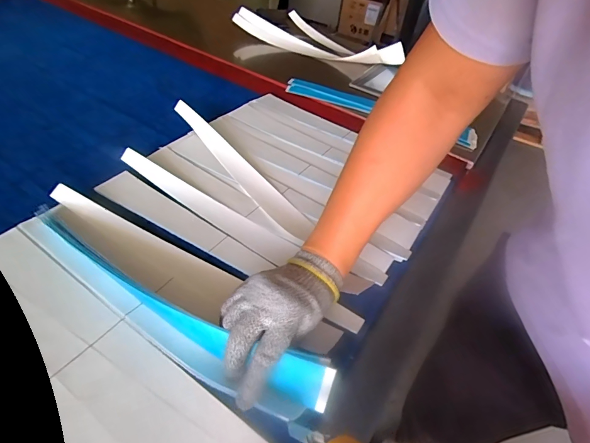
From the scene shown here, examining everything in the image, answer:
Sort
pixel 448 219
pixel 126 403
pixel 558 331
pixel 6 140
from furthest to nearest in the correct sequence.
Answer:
pixel 6 140
pixel 448 219
pixel 126 403
pixel 558 331

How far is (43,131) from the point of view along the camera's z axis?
621mm

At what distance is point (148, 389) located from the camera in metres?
0.344

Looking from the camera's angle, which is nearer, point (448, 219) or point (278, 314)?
point (278, 314)

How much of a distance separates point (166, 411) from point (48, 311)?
0.608 ft

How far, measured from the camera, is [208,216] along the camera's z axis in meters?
0.497

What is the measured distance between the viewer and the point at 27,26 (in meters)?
0.961

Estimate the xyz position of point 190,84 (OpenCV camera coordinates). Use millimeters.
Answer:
(-221, -288, 765)

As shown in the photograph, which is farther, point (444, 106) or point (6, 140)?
point (6, 140)

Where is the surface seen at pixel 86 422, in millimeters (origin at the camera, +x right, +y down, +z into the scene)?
(-182, 175, 317)

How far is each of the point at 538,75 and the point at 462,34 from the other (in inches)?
2.42

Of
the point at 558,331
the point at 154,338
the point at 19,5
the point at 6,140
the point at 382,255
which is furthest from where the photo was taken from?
the point at 19,5

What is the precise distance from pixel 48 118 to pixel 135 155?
0.247 meters

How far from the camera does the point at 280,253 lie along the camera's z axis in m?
0.459

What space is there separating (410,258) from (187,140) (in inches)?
15.83

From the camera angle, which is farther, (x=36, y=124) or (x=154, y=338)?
(x=36, y=124)

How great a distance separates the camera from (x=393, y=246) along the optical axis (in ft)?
1.598

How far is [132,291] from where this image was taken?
1.286 feet

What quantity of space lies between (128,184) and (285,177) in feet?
0.762

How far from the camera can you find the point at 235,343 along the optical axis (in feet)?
1.020

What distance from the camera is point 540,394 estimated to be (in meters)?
0.415

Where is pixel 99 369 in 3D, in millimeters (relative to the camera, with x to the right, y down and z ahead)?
(-187, 142, 348)

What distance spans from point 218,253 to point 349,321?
17.9 centimetres
